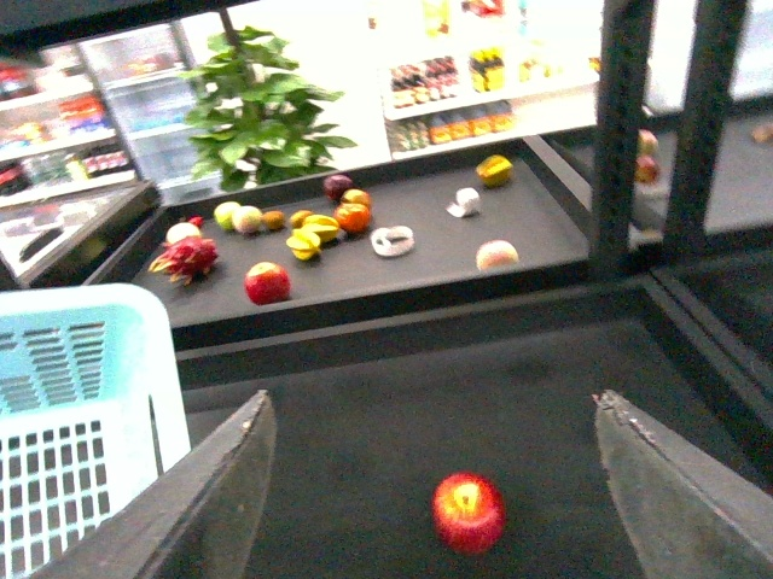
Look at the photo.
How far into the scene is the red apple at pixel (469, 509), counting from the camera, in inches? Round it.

20 in

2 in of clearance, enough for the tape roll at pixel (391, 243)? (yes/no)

no

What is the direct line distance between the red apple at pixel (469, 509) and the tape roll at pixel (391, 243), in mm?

691 mm

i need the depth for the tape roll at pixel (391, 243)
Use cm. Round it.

110 cm

